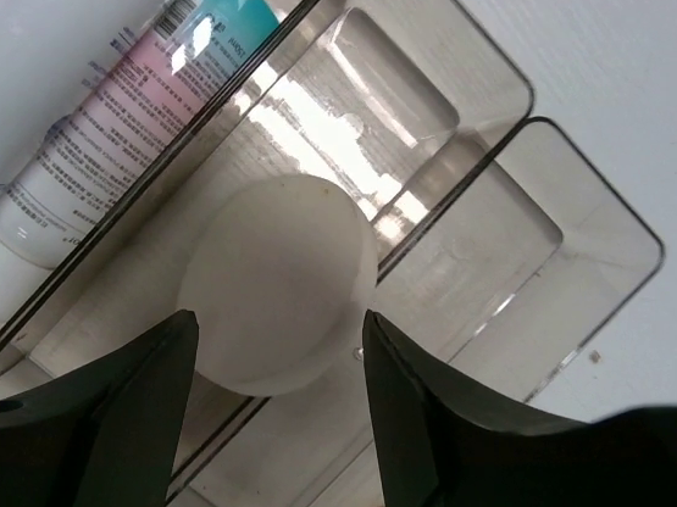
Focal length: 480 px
With x increasing to the right across the image, is the x-coordinate of the round pale puff greater than that of the small white bottle at (x=18, y=43)? Answer: yes
Does a tool sliding straight from the round pale puff to the small white bottle at (x=18, y=43) move toward the image's right edge? Answer: no
After a quarter turn clockwise of the image, which of the small white bottle at (x=18, y=43) or the round pale puff lies closer to the left edge? Answer: the round pale puff
